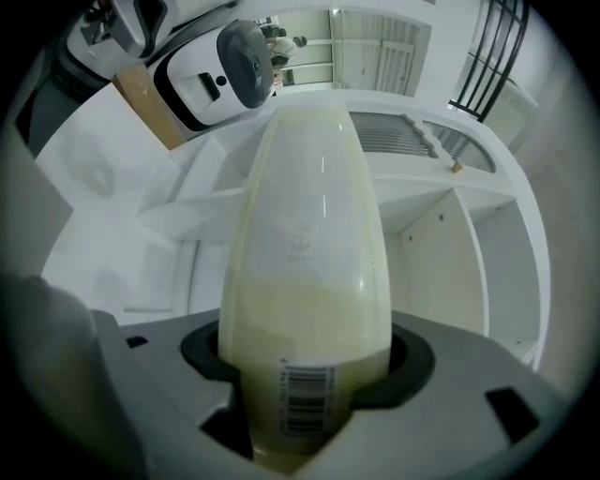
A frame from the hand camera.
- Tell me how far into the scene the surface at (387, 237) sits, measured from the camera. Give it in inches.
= 14.0
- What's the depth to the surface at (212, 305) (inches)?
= 14.6
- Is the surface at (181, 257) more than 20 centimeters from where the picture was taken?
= Yes
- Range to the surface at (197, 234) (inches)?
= 15.6
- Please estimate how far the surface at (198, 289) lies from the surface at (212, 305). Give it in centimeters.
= 8.8
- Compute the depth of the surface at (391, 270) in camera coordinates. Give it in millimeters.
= 329
